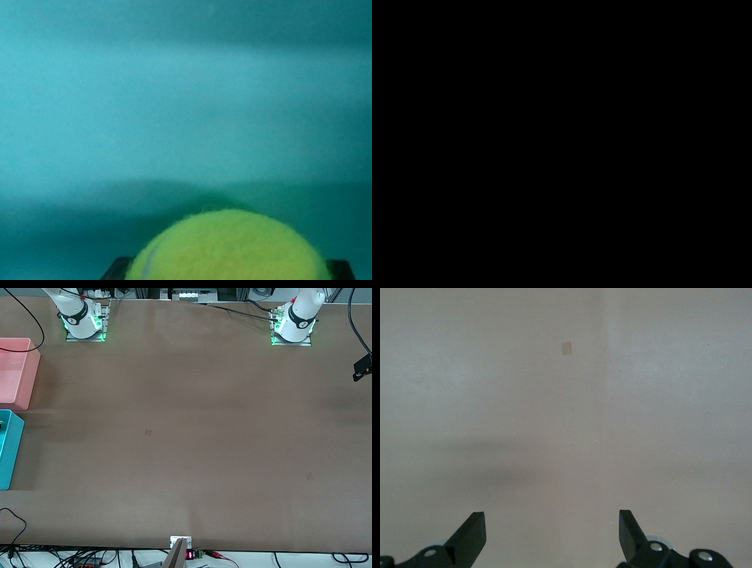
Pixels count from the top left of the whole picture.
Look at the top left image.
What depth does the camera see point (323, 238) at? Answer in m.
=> ~0.168 m
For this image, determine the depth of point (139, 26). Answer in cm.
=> ~14.4 cm
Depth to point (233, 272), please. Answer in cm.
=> ~12.8 cm
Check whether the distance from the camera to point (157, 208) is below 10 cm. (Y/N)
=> N
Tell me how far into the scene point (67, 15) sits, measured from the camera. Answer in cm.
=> ~14.6 cm
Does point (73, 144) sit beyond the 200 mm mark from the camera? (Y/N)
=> N
